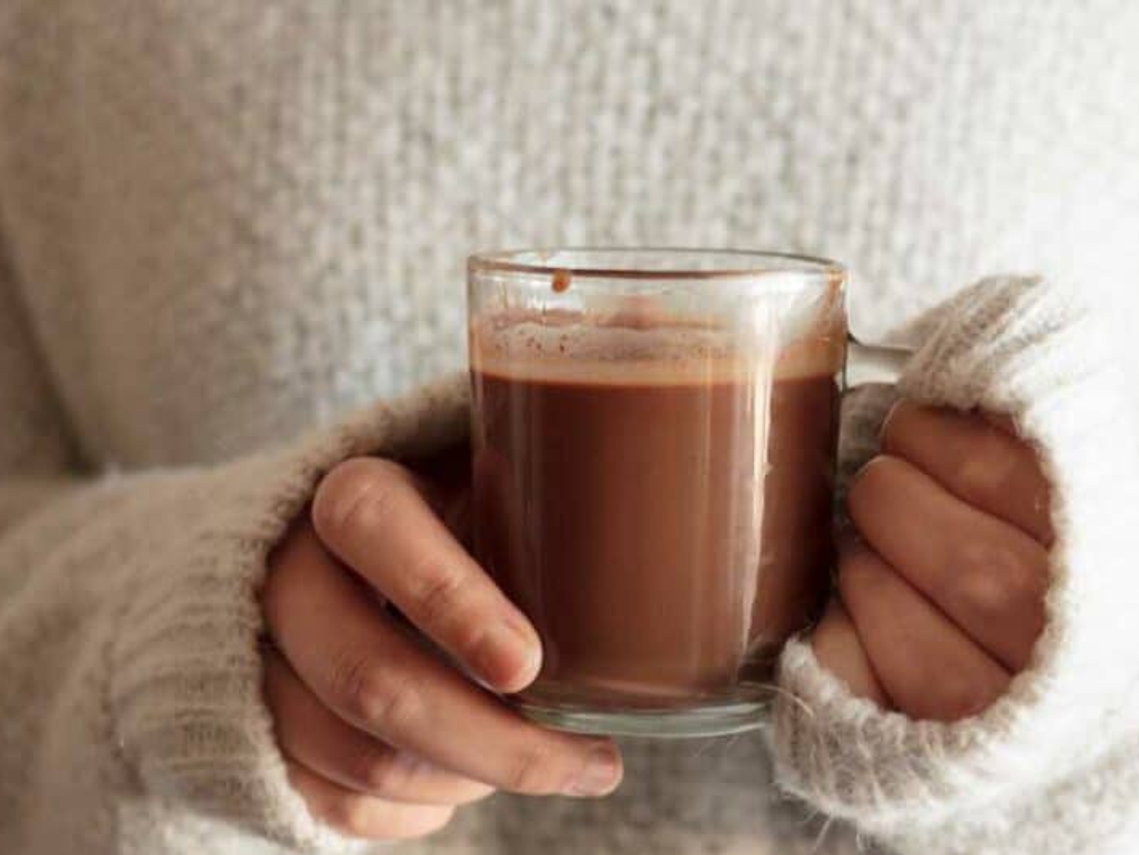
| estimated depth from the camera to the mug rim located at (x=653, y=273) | 16.0 inches |
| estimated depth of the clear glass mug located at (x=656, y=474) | 16.7 inches |
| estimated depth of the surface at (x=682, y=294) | 16.1 inches |
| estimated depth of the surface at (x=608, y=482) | 16.8 inches |
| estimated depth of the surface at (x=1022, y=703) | 15.9 inches |
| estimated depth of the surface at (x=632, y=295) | 16.1 inches |
